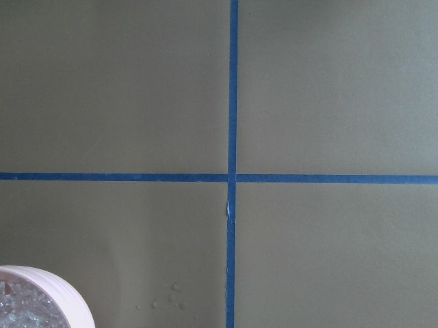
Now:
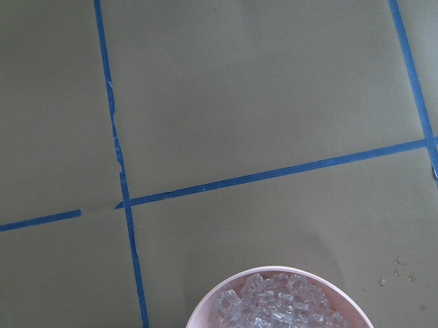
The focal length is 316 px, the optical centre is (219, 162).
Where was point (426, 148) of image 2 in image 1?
[226, 183]
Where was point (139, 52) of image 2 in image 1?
out of view
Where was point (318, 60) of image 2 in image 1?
[151, 74]
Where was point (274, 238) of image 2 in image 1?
[68, 240]
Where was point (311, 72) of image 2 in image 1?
[142, 84]
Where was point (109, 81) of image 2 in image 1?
out of view
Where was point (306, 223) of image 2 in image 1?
[100, 232]
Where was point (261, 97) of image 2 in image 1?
[89, 98]
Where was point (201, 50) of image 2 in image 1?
[46, 37]
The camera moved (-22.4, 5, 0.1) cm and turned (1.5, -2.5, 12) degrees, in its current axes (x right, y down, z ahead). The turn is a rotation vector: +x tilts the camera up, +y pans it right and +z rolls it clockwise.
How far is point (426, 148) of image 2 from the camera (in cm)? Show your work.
Same point in image 1: (226, 183)
Lens distortion: small
Without the rotation = (226, 183) rotated by (-1.5, 2.5, -12) degrees = (245, 188)
Shift in x = 245 - 426 = -181 px
Pixels from centre = 245 - 219 = 26 px
Depth = (focal length * move right - pixels from centre * move ahead) / shift = (316 * (-22.4) - 26 * 0.1) / (-181) = (-7078.4 - 2.6) / (-181) = -7081 / (-181) = 39.1 cm
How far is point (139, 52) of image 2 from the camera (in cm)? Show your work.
Same point in image 1: out of view, so can't triangulate
Depth by eye ~ 46.5 cm
